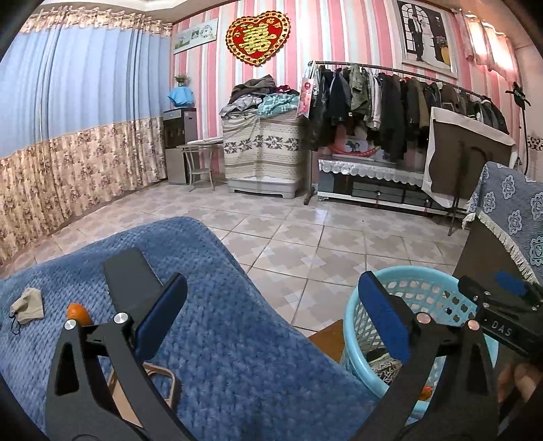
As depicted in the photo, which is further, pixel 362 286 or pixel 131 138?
pixel 131 138

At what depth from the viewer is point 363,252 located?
119.3cm

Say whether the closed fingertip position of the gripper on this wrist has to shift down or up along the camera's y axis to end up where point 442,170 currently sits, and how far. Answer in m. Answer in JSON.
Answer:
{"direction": "up", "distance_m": 0.399}

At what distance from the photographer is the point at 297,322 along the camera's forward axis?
760 millimetres

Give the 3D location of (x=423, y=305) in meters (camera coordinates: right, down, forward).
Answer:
(0.275, 0.163, 0.281)

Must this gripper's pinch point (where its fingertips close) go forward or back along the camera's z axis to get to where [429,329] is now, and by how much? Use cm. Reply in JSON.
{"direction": "back", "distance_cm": 7.8}

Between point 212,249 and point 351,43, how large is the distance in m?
2.466

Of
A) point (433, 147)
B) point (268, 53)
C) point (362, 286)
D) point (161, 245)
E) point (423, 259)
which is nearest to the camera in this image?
point (362, 286)

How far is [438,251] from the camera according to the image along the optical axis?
1.130m

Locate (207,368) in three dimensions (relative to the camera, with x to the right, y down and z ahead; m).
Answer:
(-0.062, 0.150, 0.159)

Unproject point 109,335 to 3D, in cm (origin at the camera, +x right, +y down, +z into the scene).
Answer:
(-5.7, 4.2, 4.8)

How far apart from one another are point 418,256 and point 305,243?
0.780 metres

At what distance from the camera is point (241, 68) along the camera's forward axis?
2069mm

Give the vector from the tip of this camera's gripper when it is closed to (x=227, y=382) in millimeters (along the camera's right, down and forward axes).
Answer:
(-41, 121, 17)

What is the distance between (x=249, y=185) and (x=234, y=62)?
1.607 meters

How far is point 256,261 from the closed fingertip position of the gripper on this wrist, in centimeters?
103.8

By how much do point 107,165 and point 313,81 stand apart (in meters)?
2.422

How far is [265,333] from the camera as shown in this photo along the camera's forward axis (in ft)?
0.681

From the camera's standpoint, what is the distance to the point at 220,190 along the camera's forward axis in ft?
7.643

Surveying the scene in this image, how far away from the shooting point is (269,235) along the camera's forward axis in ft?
4.616

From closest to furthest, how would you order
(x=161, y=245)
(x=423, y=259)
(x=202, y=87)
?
(x=161, y=245) < (x=423, y=259) < (x=202, y=87)

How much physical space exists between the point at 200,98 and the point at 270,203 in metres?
1.801

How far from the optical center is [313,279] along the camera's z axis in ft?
3.272

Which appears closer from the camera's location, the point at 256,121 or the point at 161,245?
the point at 161,245

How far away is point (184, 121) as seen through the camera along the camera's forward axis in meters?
2.323

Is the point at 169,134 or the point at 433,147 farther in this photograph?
the point at 169,134

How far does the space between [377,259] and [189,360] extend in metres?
1.199
